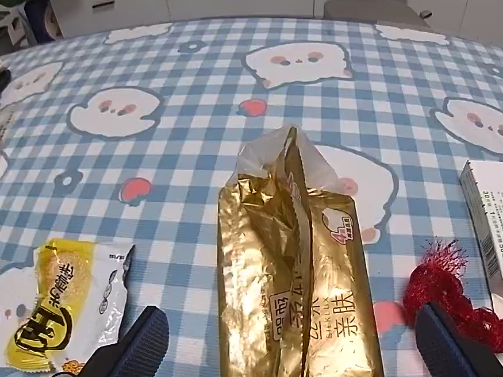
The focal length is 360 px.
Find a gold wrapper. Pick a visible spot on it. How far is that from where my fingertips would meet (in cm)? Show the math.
Where the fingertips would meet: at (290, 311), depth ≈ 13.1 cm
Gold wrapper: at (273, 307), depth ≈ 17.2 cm
Ahead = object depth - fingertip depth = 17.2 - 13.1 = 4.1 cm
Right of the fingertips ≈ -0.9 cm
Down from the fingertips ≈ 0.9 cm
Distance = √(ahead² + right² + down²) = √(4.1² + (-0.9)² + 0.9²) = 4.3 cm
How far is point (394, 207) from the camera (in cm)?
22.7
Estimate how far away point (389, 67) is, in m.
0.318
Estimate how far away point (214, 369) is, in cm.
17.1
